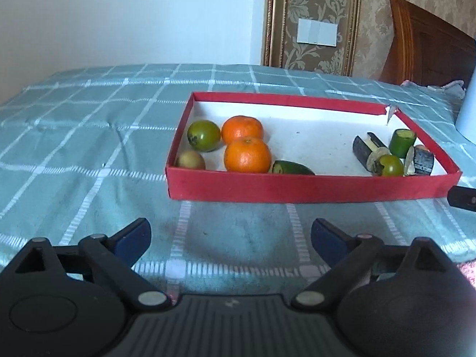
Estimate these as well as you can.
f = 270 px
need width of the green fruit at pixel 203,134
Tell me briefly.

The green fruit at pixel 203,134: about 0.035 m.

